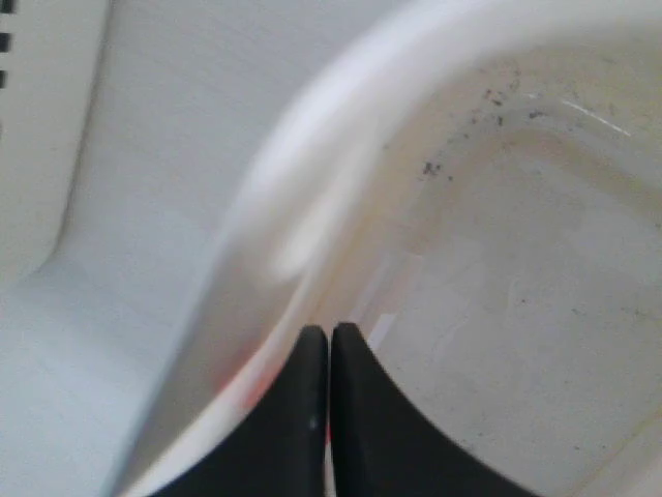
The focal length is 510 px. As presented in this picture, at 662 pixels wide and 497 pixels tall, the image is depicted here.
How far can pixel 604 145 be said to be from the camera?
175 mm

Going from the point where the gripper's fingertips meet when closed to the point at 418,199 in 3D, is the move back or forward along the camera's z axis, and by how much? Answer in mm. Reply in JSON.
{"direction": "forward", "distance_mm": 81}

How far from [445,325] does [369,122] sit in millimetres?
89

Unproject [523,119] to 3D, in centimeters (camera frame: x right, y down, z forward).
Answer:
(6.8, -3.8, 18.0)

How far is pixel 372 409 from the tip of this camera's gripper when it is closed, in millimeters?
39

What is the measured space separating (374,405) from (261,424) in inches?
0.73

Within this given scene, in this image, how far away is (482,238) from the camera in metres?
0.198

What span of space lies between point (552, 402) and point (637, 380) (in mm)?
32

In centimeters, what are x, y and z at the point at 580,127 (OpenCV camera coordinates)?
(8.5, -3.4, 17.5)

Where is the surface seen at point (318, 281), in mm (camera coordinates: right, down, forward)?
(-5, 23, 223)

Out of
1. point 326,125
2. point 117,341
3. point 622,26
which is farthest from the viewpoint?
point 117,341

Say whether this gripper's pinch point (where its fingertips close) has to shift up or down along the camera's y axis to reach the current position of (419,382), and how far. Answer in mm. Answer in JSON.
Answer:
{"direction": "down", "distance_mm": 35}

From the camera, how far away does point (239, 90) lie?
8.28 inches

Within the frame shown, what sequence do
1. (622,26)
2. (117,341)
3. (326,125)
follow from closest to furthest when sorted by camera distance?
(622,26) < (326,125) < (117,341)

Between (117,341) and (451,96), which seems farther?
(117,341)

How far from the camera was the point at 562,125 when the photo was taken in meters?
0.177

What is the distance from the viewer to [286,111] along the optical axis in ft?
0.679

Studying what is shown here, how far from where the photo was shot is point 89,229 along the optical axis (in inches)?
9.93

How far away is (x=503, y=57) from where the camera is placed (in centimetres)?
17.8

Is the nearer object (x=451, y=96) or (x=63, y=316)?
(x=451, y=96)

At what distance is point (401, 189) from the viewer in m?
0.202

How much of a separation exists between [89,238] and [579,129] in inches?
8.73

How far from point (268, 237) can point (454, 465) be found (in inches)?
6.53

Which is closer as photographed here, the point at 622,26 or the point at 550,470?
the point at 622,26

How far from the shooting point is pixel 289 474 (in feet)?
0.208

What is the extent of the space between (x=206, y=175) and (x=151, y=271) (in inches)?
2.34

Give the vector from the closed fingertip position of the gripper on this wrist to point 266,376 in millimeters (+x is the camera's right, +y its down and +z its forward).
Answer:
(-30, 39, 123)
